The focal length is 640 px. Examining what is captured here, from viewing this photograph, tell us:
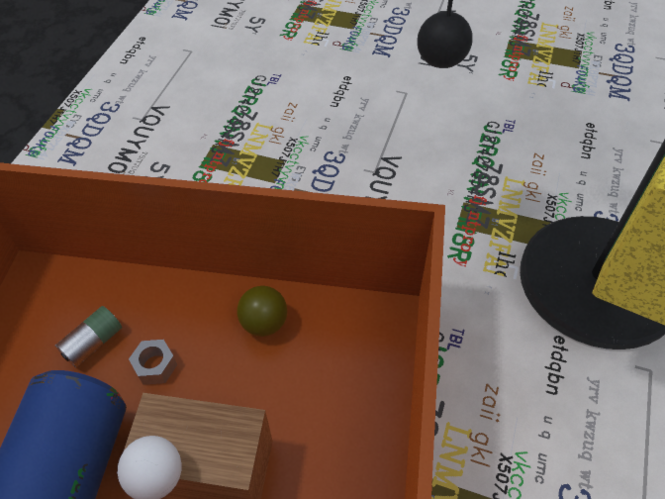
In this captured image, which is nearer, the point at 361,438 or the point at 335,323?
the point at 361,438

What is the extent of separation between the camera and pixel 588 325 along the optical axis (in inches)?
21.48

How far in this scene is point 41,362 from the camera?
54.0cm

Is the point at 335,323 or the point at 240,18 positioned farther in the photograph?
the point at 240,18

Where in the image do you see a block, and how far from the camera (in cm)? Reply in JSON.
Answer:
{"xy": [209, 445], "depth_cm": 43.6}

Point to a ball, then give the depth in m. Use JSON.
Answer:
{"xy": [444, 40], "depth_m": 0.456}

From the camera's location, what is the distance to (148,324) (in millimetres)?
562

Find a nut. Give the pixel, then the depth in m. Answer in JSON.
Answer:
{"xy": [150, 351], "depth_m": 0.537}

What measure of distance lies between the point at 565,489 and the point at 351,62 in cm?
52.0

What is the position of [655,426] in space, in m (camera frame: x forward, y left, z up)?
(0.509, -0.249, -0.136)

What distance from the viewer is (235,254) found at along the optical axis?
0.566 metres

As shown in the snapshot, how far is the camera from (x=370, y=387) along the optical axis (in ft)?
1.724

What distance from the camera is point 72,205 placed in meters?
0.540

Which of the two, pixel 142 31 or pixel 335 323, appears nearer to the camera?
pixel 335 323

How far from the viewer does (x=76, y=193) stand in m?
0.526

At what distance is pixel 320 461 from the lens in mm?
490

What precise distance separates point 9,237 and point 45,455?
255mm

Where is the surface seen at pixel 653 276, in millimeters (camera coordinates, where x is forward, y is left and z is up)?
(409, -199, -17)

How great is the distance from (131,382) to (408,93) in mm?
441

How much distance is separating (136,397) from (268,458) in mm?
123
